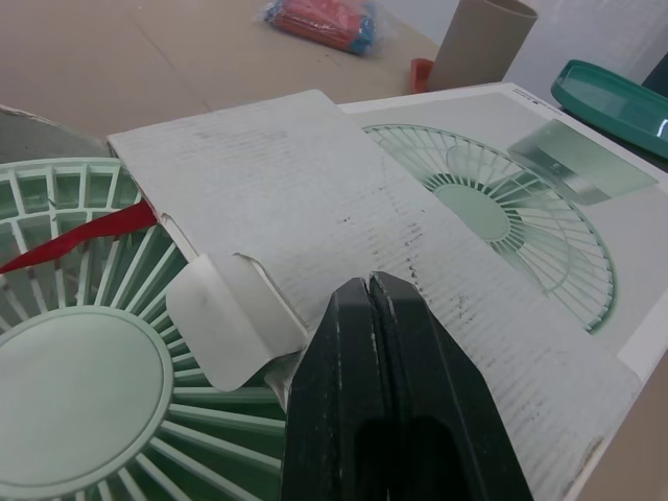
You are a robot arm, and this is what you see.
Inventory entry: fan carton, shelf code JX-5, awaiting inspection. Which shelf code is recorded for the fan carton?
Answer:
The fan carton's shelf code is JX-5.
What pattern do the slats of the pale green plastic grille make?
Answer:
Spokes radiating from a round centre
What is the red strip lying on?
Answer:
The red strip is lying on the pale green plastic grille.
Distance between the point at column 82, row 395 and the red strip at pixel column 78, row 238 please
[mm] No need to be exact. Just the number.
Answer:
40
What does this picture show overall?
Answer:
A dark gripper points toward a white cardboard flap on a box with a printed picture, beside a pale green round plastic grille, with a few other items in the background.
